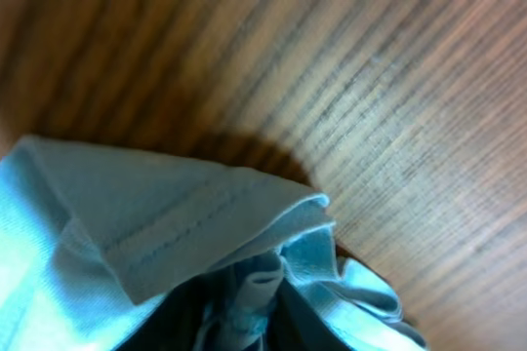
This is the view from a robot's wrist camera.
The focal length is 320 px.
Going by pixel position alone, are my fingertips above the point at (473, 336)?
yes

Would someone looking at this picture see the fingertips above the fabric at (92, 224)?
no

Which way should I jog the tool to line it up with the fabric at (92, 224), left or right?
left

